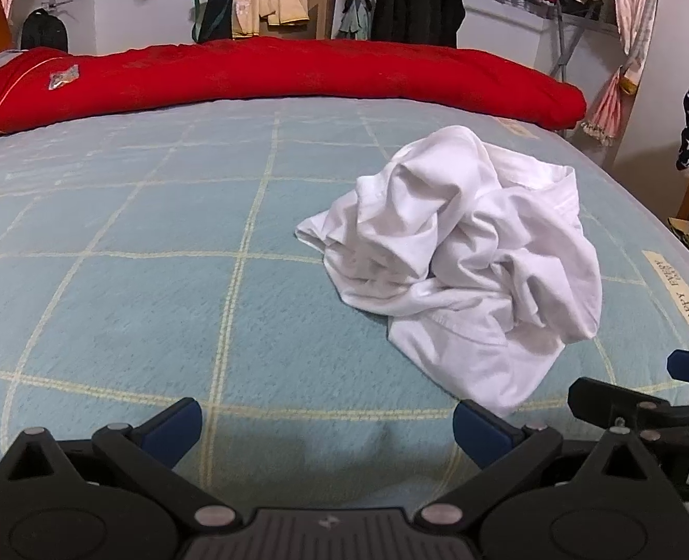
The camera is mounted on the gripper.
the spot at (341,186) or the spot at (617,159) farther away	the spot at (617,159)
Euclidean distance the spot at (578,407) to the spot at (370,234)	163 mm
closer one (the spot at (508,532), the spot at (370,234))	the spot at (508,532)
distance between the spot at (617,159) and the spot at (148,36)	2803 mm
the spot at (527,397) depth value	256 mm
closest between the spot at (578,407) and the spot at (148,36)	the spot at (578,407)
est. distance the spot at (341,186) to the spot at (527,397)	313 mm
